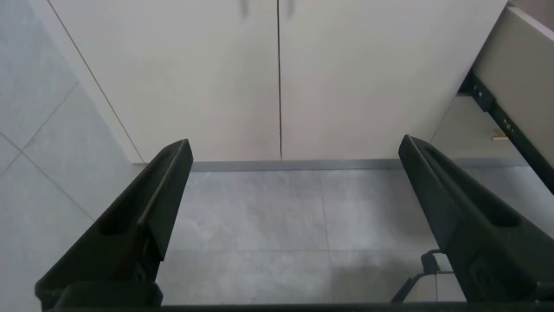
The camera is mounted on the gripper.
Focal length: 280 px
**Question:** Say which is nearer to the lens: the spot at <296, 206> or the spot at <293, 132>.
**Answer:** the spot at <293, 132>

**Question:** Say which is nearer to the lens: the spot at <106, 36> or the spot at <292, 299>.
**Answer:** the spot at <106, 36>

**Question:** What is the distance between the camera and the spot at <271, 276>? In m, please.
**Answer:** roughly 0.771 m

